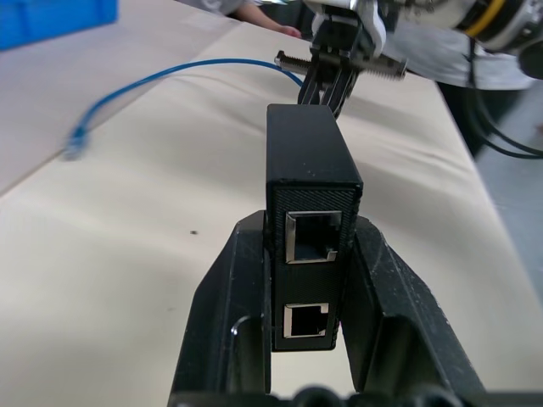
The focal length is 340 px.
Question: From this vantage point, how far off is the point at (364,289)?
Answer: 6.6 cm

Question: From this vantage point, how far off is the point at (433,208)?
Answer: 31.4 cm

Question: From this vantage point, how far off is the box at (310,169)?
Answer: 7.0 cm

Question: From this vantage point, how far off is the point at (484,233)?
Answer: 30.2 cm

